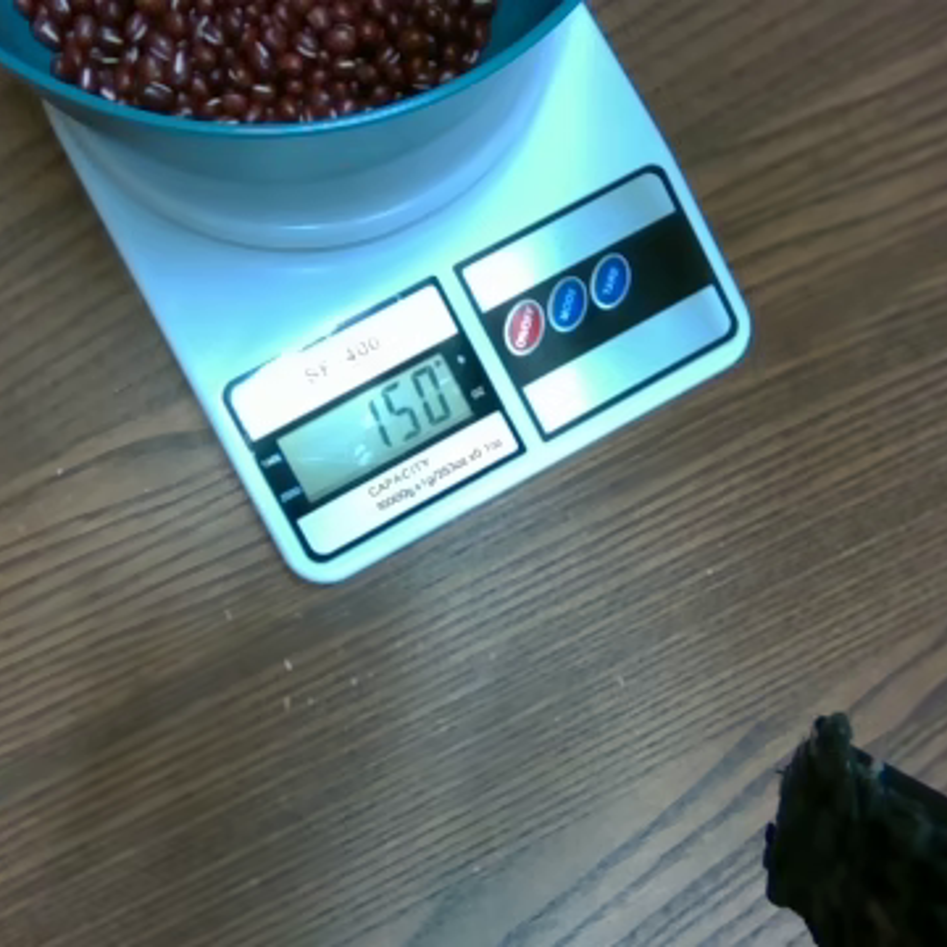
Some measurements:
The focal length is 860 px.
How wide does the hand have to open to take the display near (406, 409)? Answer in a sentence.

It measures about 0.8 inches.

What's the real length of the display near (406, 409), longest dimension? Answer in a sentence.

It's about 2.0 inches long.

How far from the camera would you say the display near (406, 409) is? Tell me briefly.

Estimated at 9.4 inches.

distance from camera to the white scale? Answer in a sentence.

I'd estimate 9.3 inches.

